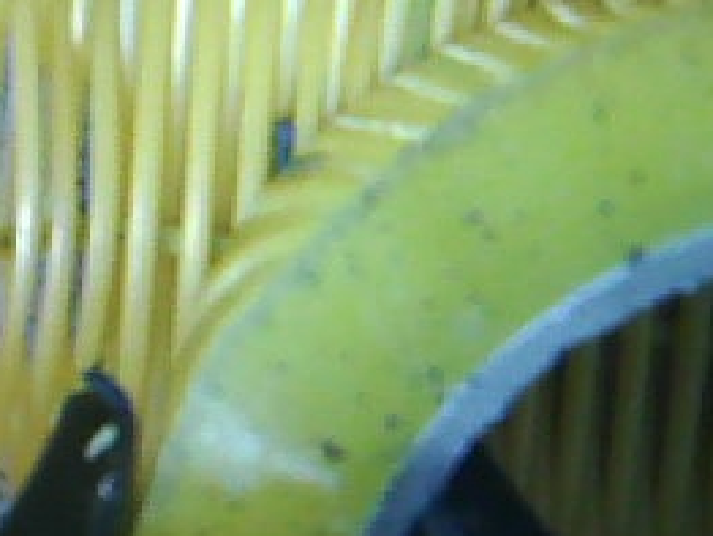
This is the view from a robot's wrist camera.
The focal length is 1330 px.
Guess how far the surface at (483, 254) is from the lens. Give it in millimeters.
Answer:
approx. 82 mm
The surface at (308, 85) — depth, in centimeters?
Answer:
approx. 14.4 cm
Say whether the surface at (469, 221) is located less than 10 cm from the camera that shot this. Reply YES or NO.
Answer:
YES
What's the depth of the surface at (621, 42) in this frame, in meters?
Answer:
approx. 0.082 m
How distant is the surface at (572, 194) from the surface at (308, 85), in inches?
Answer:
approx. 2.6 in
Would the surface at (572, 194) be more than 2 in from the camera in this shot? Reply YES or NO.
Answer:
YES
